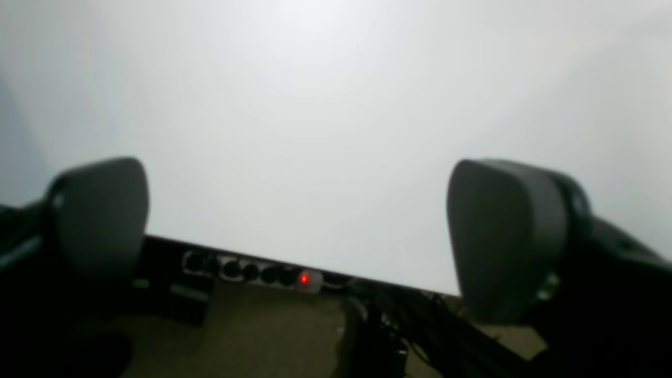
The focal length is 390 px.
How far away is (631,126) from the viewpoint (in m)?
0.23

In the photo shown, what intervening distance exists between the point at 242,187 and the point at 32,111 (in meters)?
0.11

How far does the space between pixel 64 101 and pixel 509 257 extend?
0.20 m

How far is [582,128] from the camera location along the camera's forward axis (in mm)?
223

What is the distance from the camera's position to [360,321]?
963 millimetres

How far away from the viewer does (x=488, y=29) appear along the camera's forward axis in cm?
21.5

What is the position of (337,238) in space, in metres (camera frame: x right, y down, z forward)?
(0.000, 0.026, 0.204)

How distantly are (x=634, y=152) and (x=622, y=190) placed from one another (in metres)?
0.02

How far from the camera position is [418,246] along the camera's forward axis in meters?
0.21

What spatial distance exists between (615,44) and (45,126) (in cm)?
29.7

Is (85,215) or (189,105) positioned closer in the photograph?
(85,215)

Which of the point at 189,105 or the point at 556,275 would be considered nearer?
the point at 556,275

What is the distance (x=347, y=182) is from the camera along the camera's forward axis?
20.5cm

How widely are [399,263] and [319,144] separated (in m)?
0.08

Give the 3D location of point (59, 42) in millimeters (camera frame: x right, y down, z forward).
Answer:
(-134, -71, 181)

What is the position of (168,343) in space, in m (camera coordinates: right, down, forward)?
(-0.407, 0.376, 0.898)

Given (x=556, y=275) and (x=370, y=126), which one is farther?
(x=370, y=126)

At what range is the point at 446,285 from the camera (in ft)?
0.70

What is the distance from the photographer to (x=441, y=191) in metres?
0.21

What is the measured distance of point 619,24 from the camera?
0.735ft
